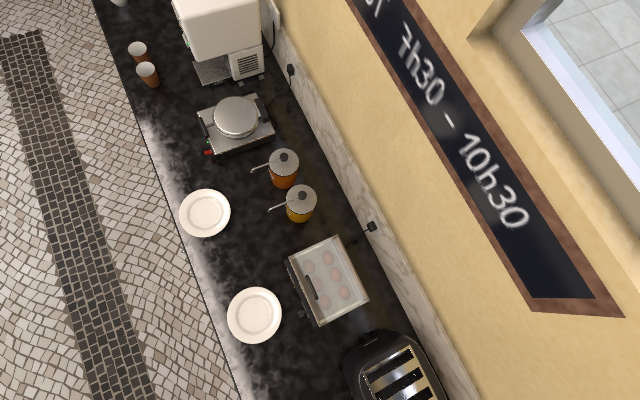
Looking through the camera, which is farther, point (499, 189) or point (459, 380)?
point (459, 380)

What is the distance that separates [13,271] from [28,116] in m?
1.057

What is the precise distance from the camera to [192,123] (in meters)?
1.377

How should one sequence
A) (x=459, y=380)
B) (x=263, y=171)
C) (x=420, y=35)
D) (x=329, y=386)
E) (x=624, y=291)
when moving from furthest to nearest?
(x=263, y=171)
(x=329, y=386)
(x=459, y=380)
(x=420, y=35)
(x=624, y=291)

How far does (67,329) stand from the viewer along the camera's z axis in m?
1.845

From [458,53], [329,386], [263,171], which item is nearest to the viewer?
[458,53]

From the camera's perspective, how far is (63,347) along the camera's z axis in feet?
5.963

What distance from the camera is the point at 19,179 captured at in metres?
2.055

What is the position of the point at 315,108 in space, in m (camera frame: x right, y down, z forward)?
(-0.018, -0.370, 1.277)

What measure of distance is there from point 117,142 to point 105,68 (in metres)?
0.624

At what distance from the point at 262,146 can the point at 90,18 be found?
7.249ft

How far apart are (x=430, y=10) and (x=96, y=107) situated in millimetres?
2484

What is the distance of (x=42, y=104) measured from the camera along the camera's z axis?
221.4 cm

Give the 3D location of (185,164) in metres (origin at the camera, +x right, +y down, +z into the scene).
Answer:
(-0.562, -0.148, 1.321)

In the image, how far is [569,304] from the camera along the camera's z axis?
0.534m

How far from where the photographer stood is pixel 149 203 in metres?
2.105

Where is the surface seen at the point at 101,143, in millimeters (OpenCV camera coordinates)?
(-1509, -390, 2183)

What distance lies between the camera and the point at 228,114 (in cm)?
127.2

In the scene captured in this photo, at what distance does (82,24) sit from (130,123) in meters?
0.955

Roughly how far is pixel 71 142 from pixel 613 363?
2.805m

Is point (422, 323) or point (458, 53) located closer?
point (458, 53)

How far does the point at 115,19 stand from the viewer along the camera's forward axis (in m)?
1.482

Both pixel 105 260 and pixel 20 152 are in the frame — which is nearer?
pixel 105 260
